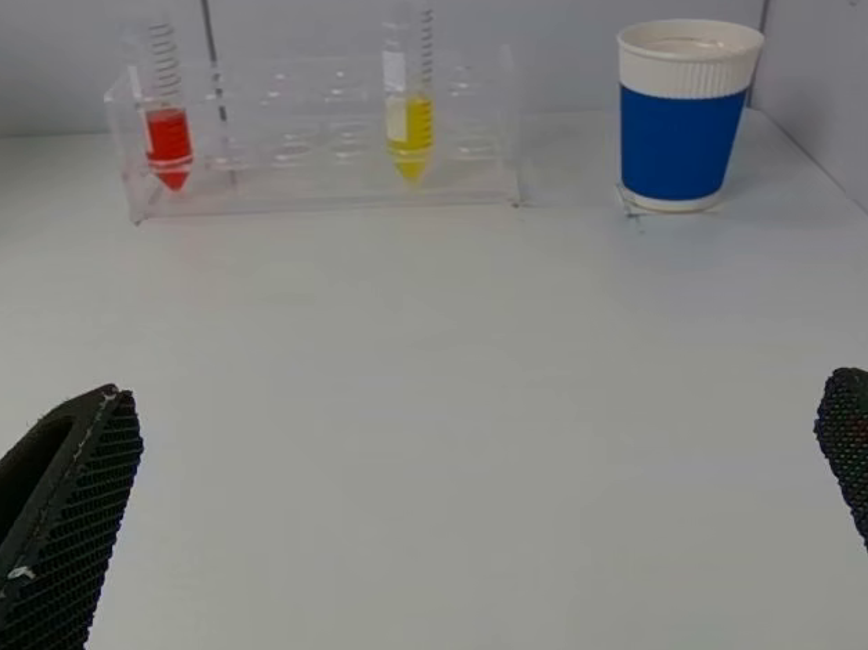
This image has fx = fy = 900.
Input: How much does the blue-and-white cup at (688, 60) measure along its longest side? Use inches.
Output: That's around 4.3 in.
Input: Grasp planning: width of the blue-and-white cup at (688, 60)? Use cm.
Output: roughly 6.4 cm
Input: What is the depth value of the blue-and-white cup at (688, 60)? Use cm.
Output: About 46.3 cm.
